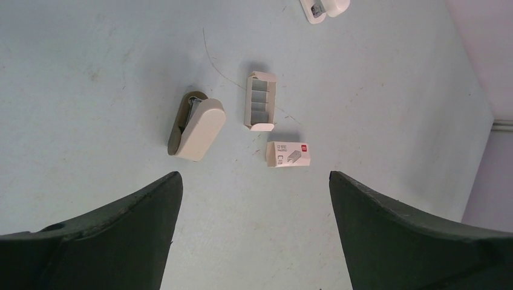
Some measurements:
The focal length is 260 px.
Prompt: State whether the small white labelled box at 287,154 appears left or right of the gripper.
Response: I'm going with right.

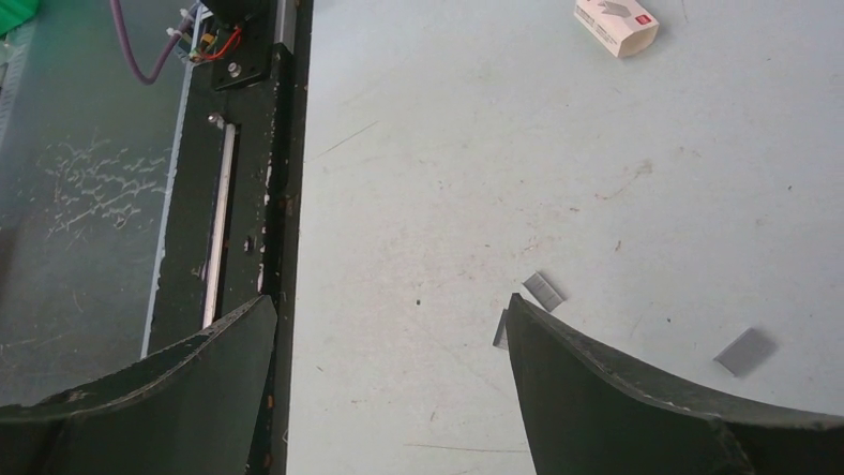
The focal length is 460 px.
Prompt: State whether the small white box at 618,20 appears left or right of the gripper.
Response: I'm going with right.

